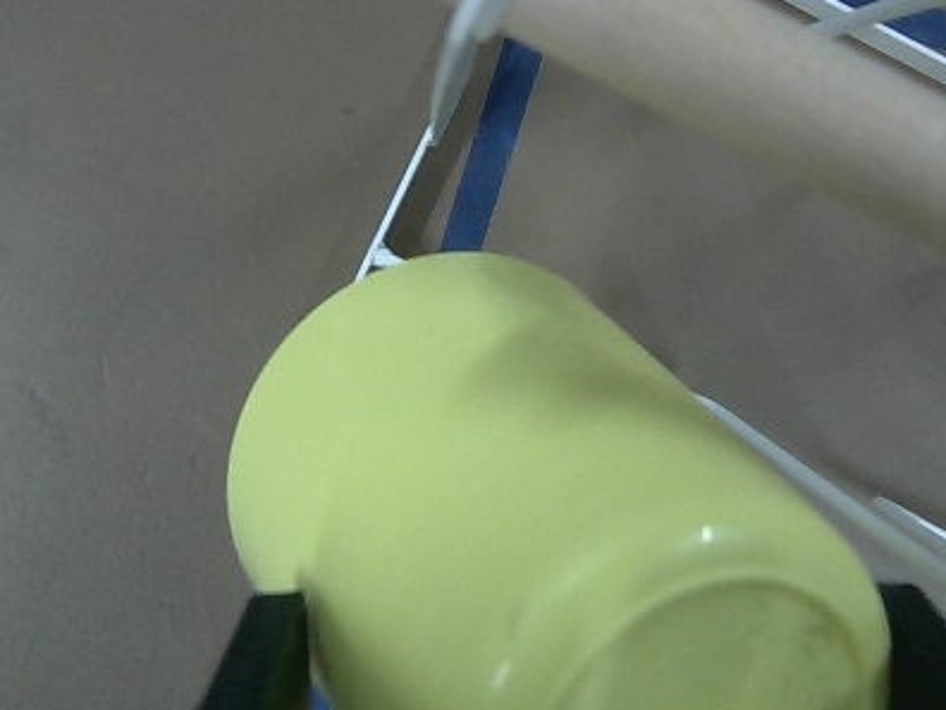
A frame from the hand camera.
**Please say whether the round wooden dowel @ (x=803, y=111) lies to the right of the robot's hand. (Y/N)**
Y

